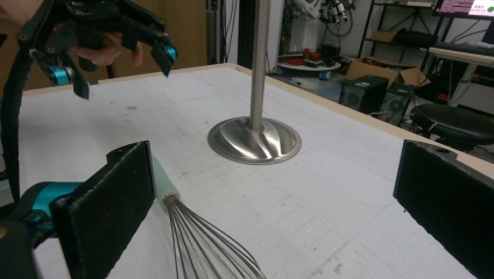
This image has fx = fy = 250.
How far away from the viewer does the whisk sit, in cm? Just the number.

22.4

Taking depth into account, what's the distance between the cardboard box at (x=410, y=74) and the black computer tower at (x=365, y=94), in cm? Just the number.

98.5

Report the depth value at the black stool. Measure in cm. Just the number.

94.5

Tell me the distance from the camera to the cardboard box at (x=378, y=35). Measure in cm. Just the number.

285.0

